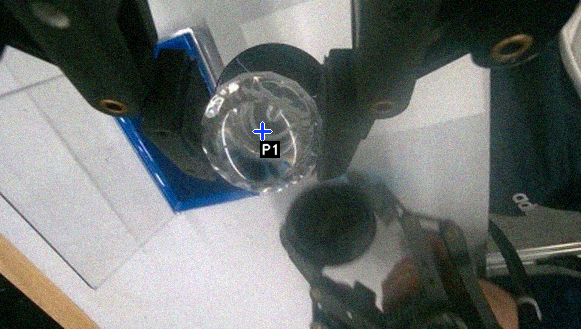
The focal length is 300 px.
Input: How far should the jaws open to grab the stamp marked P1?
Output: 0.035 m
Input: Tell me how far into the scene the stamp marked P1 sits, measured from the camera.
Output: 0.089 m
